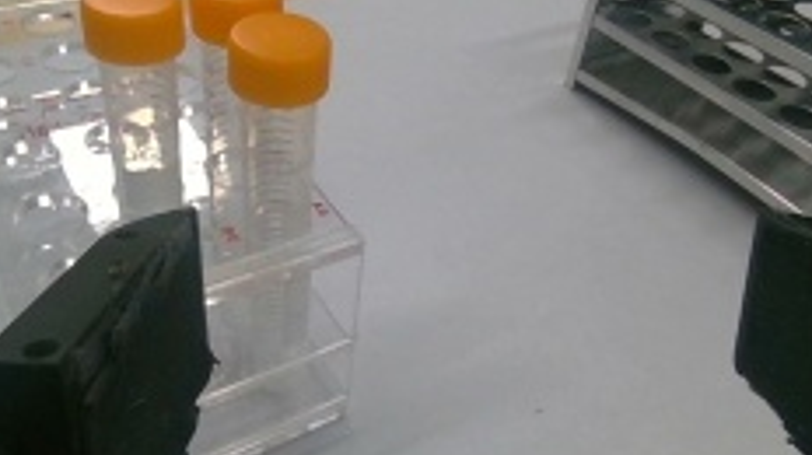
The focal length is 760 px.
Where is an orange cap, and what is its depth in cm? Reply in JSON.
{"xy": [131, 5], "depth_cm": 15.6}
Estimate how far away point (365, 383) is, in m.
0.241
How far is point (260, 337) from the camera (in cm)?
19.6
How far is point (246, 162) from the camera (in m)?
0.172
